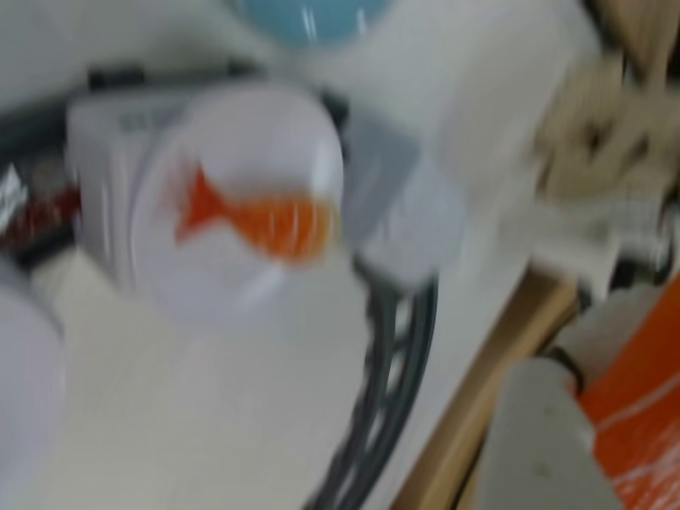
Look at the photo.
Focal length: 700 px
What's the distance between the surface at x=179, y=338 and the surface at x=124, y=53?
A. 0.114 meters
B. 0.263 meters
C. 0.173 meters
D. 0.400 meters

A. 0.114 meters

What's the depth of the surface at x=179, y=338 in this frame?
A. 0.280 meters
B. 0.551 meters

A. 0.280 meters

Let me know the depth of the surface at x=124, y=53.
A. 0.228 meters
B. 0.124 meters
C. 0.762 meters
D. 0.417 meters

A. 0.228 meters

